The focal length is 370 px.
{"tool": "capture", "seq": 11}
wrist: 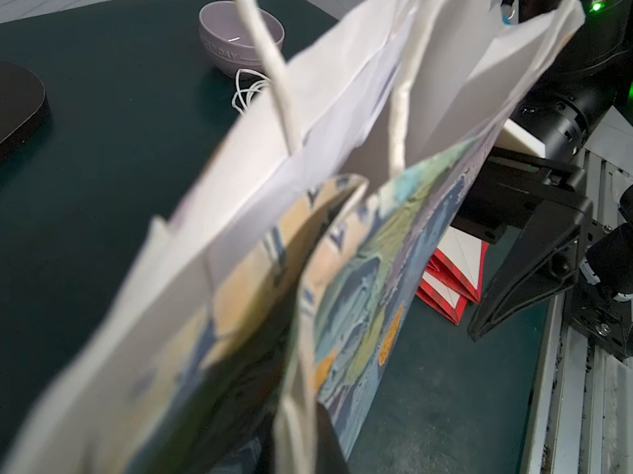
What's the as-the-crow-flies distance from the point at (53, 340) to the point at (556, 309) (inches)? 19.1 inches.
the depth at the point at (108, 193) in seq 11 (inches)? 13.4 inches.
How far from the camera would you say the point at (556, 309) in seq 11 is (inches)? 16.8 inches.
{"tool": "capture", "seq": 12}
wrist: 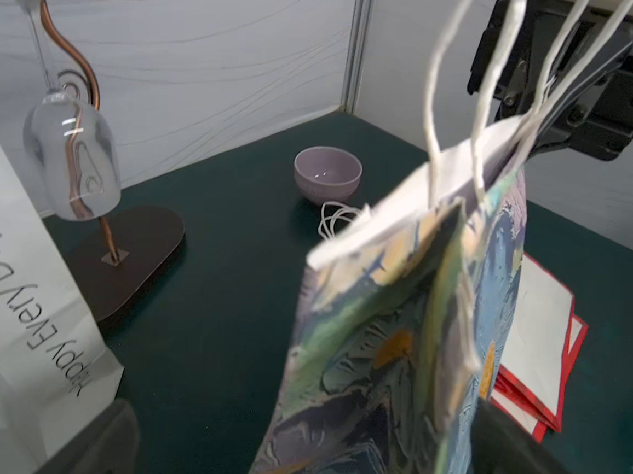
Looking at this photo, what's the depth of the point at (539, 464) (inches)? 3.0 inches.
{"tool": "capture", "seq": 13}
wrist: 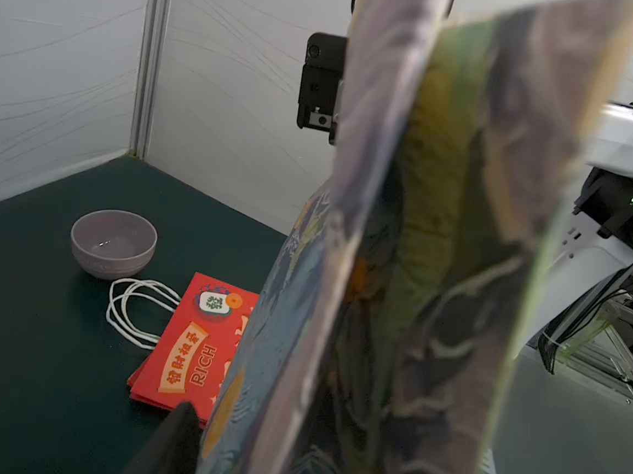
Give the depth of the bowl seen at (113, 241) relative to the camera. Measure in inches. 22.0 inches.
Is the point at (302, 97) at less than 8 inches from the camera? No.
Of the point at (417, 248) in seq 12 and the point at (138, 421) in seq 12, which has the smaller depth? The point at (417, 248) in seq 12.
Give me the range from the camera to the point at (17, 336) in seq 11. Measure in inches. 10.1 inches.
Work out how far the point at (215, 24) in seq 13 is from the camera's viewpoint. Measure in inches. 28.9 inches.
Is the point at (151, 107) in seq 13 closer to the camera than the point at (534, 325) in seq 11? No.
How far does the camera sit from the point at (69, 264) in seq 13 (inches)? 20.8 inches.
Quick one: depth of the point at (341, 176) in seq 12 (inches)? 25.1 inches.
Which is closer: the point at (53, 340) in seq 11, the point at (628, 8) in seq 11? The point at (628, 8) in seq 11.
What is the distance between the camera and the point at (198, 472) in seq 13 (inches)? 3.8 inches.
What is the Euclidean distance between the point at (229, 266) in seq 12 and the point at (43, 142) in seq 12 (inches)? 10.4 inches.
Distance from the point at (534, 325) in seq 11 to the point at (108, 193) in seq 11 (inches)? 17.7 inches.
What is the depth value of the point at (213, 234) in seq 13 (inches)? 28.2 inches.
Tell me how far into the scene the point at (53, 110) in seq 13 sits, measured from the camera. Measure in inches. 24.6 inches.
